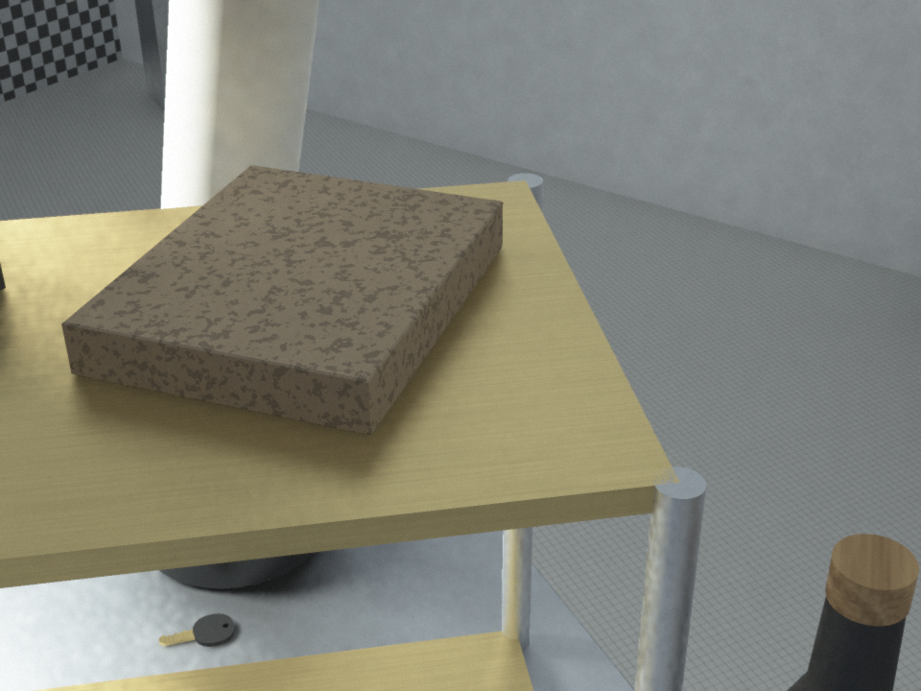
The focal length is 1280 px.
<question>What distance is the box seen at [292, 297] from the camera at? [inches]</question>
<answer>20.3 inches</answer>
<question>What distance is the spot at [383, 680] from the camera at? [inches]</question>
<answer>31.4 inches</answer>
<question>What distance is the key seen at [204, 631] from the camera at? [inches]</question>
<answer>33.3 inches</answer>
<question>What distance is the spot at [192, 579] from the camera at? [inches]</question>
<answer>34.7 inches</answer>
